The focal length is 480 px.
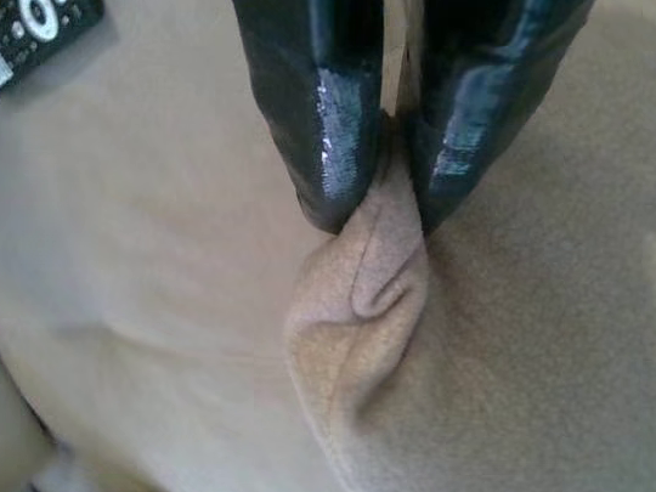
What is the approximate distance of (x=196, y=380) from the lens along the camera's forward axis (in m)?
0.407

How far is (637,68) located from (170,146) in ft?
0.843

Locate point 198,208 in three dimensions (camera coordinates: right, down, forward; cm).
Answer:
(-8.2, -2.4, 31.7)

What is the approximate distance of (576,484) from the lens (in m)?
0.092

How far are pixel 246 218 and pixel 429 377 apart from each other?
227 mm

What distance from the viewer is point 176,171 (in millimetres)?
313

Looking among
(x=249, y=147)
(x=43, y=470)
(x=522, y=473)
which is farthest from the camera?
(x=43, y=470)

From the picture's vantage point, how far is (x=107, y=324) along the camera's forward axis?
44.9 cm

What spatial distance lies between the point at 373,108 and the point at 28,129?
15.46 inches

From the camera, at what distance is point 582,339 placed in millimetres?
95

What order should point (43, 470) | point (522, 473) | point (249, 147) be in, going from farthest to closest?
point (43, 470) → point (249, 147) → point (522, 473)

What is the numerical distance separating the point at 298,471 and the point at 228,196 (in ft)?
0.755

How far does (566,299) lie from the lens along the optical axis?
9.6cm

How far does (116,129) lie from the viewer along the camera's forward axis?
323 mm

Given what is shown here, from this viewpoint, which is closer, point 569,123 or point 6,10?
point 569,123

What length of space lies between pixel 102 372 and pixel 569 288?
1.647ft

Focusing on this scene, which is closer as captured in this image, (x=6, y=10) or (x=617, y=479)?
(x=617, y=479)

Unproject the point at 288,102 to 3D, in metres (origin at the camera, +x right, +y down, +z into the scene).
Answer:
(-0.005, -0.018, 0.062)

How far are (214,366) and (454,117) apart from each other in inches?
14.05

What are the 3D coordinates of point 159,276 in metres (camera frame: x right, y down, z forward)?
(-0.126, 0.023, 0.371)

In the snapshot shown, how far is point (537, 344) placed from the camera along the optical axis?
3.66 inches

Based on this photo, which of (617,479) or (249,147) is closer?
(617,479)

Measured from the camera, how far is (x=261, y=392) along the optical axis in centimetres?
36.6
